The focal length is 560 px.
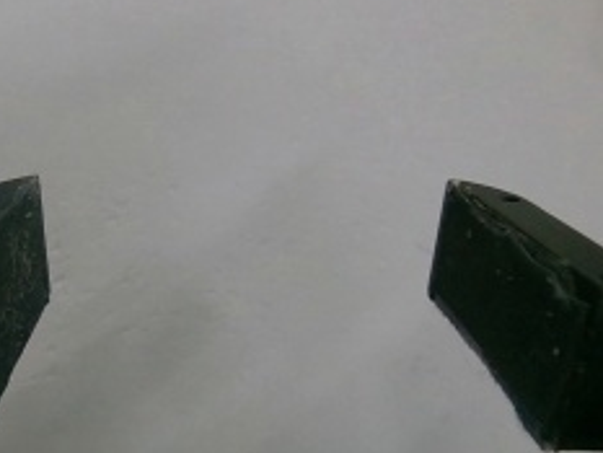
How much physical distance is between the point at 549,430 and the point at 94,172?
12.7 cm

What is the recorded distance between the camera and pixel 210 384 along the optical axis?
14.2 cm

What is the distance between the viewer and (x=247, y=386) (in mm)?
144

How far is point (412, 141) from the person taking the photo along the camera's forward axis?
0.18 meters

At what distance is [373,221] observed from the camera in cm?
17.0

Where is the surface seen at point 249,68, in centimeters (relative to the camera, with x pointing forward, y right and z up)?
(18.2, -1.7, 5.1)

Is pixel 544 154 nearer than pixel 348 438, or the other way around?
pixel 348 438

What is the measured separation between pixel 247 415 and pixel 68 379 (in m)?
0.05

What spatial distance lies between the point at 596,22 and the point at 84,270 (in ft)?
0.66

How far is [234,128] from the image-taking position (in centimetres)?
17.3

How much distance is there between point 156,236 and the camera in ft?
0.51

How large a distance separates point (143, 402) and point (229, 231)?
0.05 m

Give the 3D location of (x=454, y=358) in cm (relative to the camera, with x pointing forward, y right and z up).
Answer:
(15.9, 4.0, -3.5)

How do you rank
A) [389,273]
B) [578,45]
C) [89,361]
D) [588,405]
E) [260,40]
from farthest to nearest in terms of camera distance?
[578,45] → [260,40] → [389,273] → [89,361] → [588,405]

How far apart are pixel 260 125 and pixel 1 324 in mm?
110

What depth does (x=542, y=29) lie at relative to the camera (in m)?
0.22

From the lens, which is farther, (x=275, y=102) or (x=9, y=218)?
(x=275, y=102)

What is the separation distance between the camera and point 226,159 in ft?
0.55

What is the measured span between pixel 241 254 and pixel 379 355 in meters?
0.04

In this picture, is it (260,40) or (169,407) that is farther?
(260,40)

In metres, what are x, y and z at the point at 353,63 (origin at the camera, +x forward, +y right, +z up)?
(0.192, 0.016, 0.054)

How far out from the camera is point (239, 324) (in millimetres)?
150

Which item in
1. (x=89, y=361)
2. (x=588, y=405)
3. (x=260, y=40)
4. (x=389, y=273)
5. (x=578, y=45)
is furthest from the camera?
(x=578, y=45)
